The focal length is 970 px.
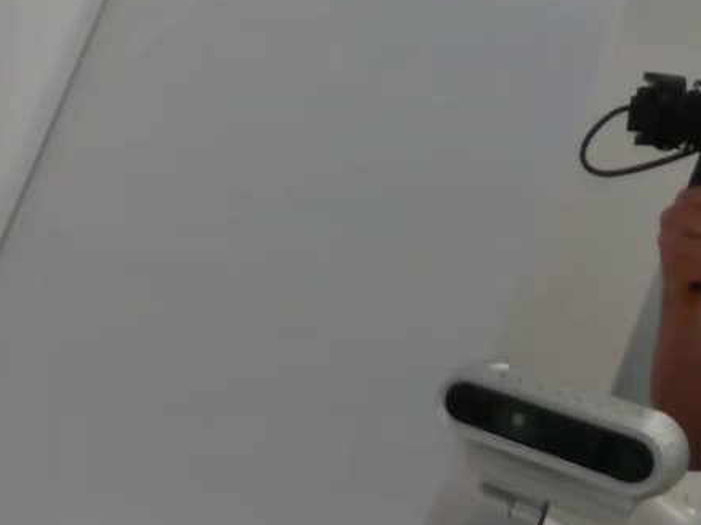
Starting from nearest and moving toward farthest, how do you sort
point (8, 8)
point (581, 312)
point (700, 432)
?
1. point (8, 8)
2. point (700, 432)
3. point (581, 312)

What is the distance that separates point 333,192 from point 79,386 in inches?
9.52

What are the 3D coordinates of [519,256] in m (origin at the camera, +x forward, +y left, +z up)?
(0.746, -0.128, 0.004)

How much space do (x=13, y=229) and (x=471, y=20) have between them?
15.29 inches

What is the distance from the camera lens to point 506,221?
749 millimetres

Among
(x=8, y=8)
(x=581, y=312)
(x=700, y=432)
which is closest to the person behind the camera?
(x=8, y=8)

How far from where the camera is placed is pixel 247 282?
0.740m

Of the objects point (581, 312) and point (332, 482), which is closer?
point (332, 482)

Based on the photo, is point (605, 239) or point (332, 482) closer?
point (332, 482)

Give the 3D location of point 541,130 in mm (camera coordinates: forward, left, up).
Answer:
(757, -147, 102)

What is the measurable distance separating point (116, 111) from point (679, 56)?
40.93 inches

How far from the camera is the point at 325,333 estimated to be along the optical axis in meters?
0.737

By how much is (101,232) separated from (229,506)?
8.99 inches

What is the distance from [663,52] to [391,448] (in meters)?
1.016

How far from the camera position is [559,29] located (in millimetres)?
765

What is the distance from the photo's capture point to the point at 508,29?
76.3 cm

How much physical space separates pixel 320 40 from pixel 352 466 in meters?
0.328

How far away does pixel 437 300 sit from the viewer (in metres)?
0.741

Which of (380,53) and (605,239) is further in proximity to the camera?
(605,239)

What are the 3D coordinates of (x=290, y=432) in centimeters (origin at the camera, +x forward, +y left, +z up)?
(72.9, 4.5, -12.8)

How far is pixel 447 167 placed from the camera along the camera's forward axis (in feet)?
2.466

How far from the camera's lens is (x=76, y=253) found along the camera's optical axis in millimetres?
740

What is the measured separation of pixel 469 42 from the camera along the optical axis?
761 mm
